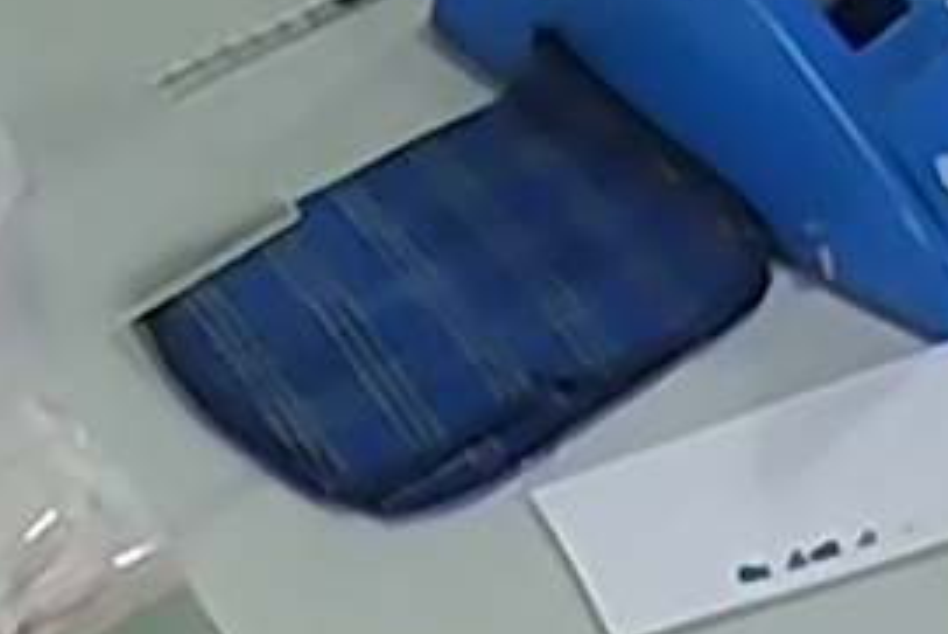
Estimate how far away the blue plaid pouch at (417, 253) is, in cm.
66.7
